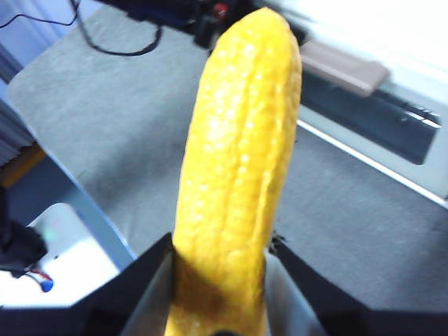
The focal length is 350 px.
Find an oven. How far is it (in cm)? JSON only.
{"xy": [401, 121], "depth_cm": 32.5}
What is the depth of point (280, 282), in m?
0.090
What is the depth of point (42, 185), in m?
1.531
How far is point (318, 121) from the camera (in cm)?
44.1
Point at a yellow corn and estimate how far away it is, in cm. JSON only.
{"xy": [241, 144], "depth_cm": 10.1}
